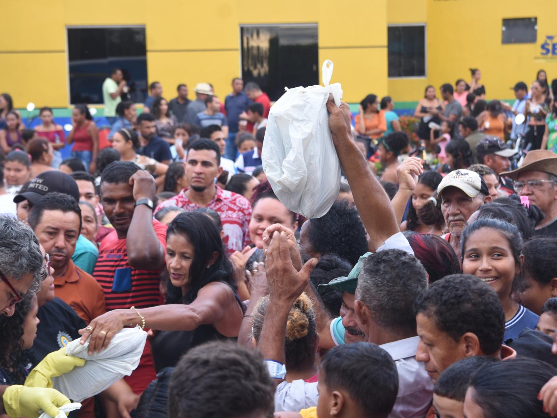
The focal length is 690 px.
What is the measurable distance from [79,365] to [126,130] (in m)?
6.19

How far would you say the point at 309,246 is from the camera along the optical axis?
433 cm

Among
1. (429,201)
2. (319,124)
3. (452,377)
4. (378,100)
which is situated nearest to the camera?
(452,377)

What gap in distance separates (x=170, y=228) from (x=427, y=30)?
1648 cm

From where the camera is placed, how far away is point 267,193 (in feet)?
16.7

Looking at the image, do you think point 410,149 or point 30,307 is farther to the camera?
point 410,149

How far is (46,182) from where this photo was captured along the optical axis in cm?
532

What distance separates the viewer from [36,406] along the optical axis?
273 centimetres

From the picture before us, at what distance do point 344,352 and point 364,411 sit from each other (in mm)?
204

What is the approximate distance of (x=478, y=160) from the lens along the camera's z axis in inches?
327

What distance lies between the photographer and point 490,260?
346 cm

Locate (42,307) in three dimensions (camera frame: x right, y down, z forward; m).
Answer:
(-1.24, 0.52, 3.66)

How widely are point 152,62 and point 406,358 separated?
1440 centimetres

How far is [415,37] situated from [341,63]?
372 centimetres

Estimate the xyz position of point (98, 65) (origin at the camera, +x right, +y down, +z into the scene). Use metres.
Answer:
(-4.27, -3.40, 16.47)

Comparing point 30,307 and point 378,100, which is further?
point 378,100

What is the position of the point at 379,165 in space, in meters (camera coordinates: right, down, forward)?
(1.46, -0.62, 9.97)

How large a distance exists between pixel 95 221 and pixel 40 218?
1408mm

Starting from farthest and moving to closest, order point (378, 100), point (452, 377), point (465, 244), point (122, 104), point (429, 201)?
point (378, 100)
point (122, 104)
point (429, 201)
point (465, 244)
point (452, 377)

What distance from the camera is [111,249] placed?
4.57m

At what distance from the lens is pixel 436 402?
7.62ft

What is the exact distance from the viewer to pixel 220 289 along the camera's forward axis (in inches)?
144

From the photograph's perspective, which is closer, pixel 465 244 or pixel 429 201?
pixel 465 244
